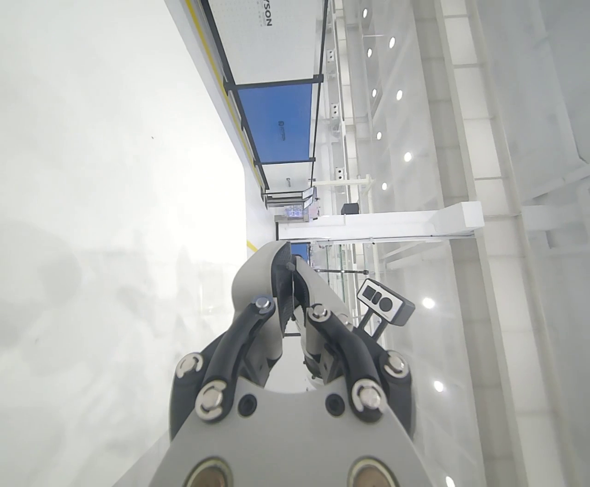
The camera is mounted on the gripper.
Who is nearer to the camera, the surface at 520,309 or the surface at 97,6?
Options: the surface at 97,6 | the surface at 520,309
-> the surface at 97,6
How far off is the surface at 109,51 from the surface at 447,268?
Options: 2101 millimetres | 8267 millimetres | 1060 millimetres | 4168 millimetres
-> 4168 millimetres
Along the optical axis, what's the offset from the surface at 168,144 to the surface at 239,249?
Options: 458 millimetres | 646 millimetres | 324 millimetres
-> 324 millimetres
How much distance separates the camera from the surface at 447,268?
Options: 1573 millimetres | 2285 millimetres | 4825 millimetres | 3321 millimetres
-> 3321 millimetres
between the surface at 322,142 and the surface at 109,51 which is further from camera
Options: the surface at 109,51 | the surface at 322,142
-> the surface at 322,142
